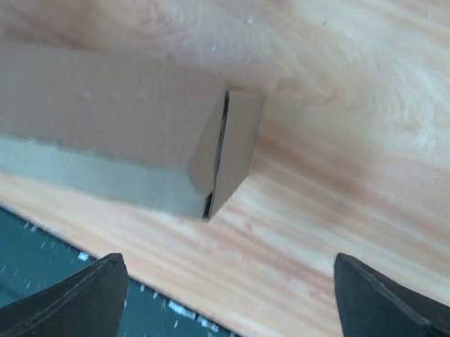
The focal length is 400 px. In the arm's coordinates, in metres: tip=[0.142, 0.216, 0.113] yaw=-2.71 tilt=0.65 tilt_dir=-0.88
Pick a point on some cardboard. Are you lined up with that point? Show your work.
Cardboard: at (129, 130)
Spot straight below the gripper: (254, 203)
Gap right in the image ≈ -0.022 m
Gap up in the image ≈ 0.051 m
Image right, in the arm's axes = (cos(yaw), sin(yaw)) = (cos(-2.71), sin(-2.71)) = (-0.908, -0.418)
Image up, in the arm's axes = (-sin(yaw), cos(yaw)) = (0.418, -0.908)
Move = gap right × image right + gap up × image up = -0.022 × (-0.908, -0.418) + 0.051 × (0.418, -0.908) = (0.041, -0.037) m
Target = tip + move = (0.142, 0.216) + (0.041, -0.037) = (0.183, 0.179) m
Distance to move = √(0.041² + (-0.037)²) = 0.055 m
Lined up (within 0.02 m)? 0.055 ≥ 0.02, so no
